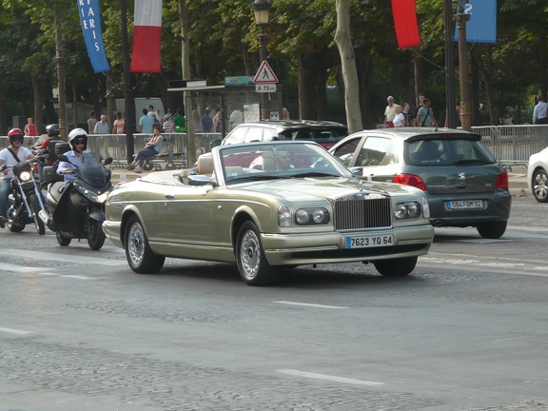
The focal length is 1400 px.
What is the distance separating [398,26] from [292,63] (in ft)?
113

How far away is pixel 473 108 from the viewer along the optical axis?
6426 cm

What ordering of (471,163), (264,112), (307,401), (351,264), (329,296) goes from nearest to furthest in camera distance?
(307,401) → (329,296) → (351,264) → (471,163) → (264,112)

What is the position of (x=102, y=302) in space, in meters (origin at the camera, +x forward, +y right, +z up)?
(12.76, -1.57, -0.88)

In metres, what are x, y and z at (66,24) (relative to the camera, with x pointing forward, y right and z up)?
(71.86, -10.67, 9.30)

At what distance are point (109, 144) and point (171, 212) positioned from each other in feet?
105

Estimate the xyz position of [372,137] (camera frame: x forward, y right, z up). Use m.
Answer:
(19.31, 1.36, 0.94)

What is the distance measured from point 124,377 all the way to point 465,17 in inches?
976

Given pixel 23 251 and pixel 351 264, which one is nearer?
pixel 351 264

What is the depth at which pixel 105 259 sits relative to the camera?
17560 mm

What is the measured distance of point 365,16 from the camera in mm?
54942

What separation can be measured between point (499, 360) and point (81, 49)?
71157 millimetres

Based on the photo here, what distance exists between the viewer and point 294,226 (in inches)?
513

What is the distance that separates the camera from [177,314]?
1166 cm

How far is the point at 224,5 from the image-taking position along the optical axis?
6172 centimetres

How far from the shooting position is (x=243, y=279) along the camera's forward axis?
1389 cm

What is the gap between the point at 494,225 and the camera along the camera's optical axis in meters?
18.5

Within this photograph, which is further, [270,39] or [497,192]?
[270,39]

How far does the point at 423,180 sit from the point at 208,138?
79.7 feet

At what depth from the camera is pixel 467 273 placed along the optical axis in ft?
46.6

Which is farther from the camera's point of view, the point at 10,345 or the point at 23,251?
the point at 23,251

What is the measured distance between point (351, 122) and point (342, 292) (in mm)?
26685

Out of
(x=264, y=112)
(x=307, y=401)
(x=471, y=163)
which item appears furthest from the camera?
(x=264, y=112)
